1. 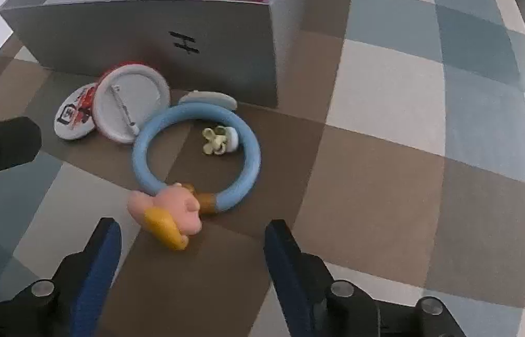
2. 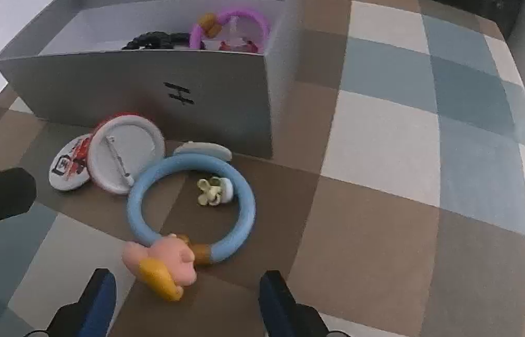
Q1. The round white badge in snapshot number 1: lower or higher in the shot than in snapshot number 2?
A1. higher

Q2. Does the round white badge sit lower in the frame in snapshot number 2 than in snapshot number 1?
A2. yes

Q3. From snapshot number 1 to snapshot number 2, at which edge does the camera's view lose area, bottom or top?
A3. bottom

